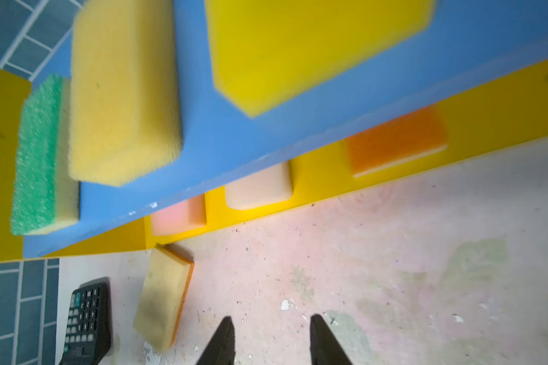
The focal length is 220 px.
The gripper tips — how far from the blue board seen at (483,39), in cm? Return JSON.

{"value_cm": 12.0}

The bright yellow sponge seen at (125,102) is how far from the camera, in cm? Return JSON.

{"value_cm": 10.4}

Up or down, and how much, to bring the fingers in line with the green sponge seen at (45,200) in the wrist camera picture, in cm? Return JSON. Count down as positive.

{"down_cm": -1.7}

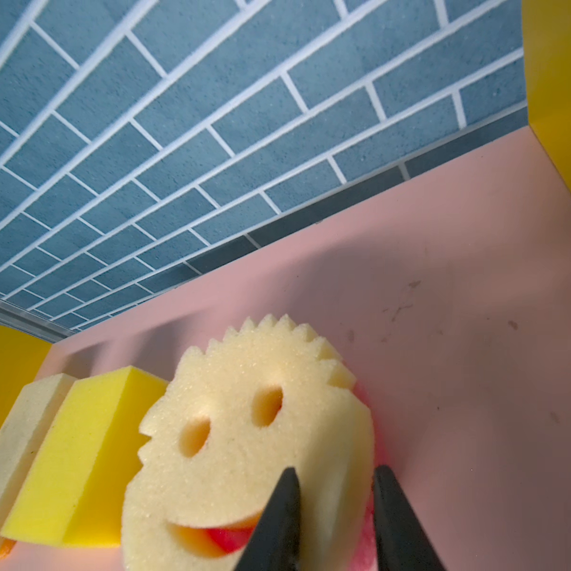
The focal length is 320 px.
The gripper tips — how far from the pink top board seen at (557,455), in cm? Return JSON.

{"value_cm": 7.2}

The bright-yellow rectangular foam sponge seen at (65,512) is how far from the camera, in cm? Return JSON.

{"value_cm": 16.3}

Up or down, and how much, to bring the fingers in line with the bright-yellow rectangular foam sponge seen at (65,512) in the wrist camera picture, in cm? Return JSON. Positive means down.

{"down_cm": 7.7}

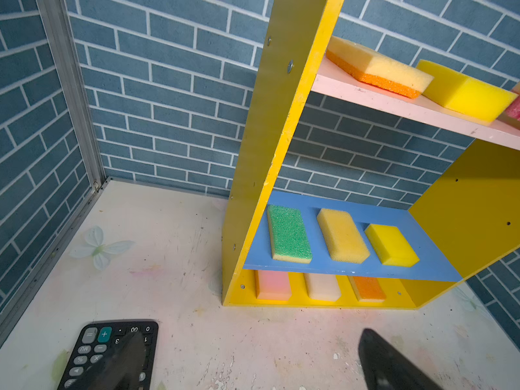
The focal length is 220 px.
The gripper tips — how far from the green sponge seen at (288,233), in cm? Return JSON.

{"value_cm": 32.1}

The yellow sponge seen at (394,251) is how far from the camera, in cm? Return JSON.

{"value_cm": 43.4}

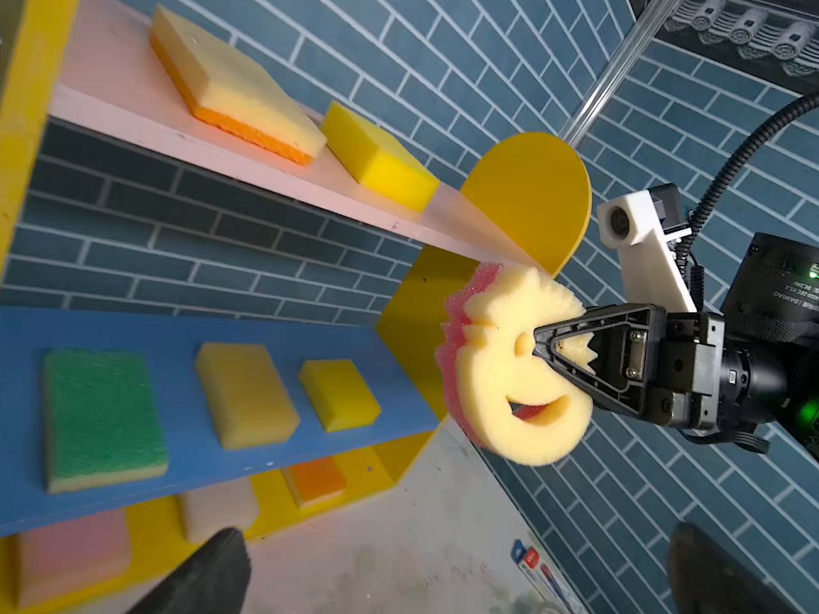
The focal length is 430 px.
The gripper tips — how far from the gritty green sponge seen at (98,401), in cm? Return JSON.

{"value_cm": 36.9}

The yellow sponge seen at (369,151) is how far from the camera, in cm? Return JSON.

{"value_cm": 30.4}

